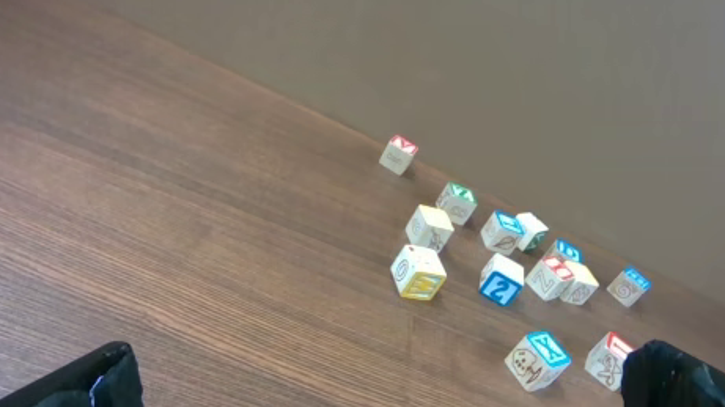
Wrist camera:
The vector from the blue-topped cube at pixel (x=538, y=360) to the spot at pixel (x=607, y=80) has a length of 35.1 cm.
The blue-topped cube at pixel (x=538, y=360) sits 37.0 cm from the camera.
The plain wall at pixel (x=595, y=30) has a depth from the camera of 53.6 cm.
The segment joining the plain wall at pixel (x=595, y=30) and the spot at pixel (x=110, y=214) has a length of 50.0 cm.
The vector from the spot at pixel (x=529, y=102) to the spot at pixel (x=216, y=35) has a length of 37.5 cm.
